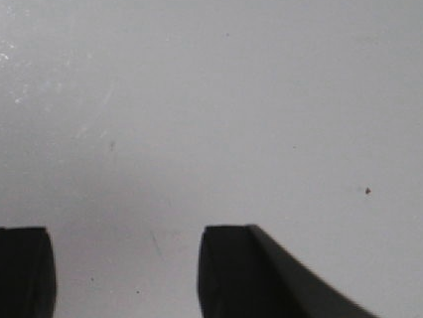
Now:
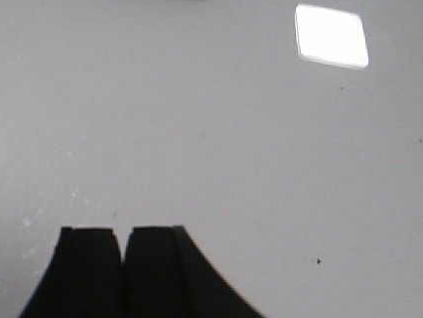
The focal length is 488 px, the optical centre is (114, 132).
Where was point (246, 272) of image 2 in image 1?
[276, 212]
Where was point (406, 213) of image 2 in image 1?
out of view
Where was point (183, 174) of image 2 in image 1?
[197, 89]
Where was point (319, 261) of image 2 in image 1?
[368, 191]
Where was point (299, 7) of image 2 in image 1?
out of view
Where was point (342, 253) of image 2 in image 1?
[397, 181]
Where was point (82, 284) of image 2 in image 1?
on the gripper
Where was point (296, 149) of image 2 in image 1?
[345, 46]
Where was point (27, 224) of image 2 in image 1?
[2, 164]
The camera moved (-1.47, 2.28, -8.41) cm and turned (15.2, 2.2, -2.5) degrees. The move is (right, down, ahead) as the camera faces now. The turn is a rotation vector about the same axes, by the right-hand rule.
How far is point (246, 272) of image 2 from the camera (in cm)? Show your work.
In image 1: (276, 212)
Lens distortion: small
With the camera's turn undone = (276, 212) rotated by (-15.2, -2.2, 2.5) degrees = (261, 360)
Shift in y = 360 - 272 = 88 px
Pixels from centre = 360 - 132 = 228 px
Depth = (focal length × move down - pixels from centre × move ahead) / shift = (488 × 2.28 - 228 × (-8.41)) / 88 = (1112.64 - (-1917.48)) / 88 = 3030.12 / 88 = 34.4 cm
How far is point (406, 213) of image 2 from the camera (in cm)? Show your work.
In image 1: out of view, so can't triangulate
Estimated depth ≈ 38.7 cm
